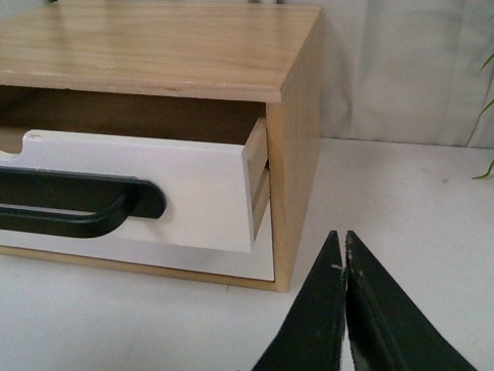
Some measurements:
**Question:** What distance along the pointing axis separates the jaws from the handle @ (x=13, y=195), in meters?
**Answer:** roughly 0.137m

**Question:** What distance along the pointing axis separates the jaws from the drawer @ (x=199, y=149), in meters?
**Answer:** roughly 0.128m

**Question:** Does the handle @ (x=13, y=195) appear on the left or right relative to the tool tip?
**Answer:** left

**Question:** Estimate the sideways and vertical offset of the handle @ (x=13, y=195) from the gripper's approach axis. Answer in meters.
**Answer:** 0.196m to the left, 0.090m down

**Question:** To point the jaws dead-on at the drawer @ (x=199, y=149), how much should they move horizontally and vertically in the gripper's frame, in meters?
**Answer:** 0.066m to the left, 0.049m down

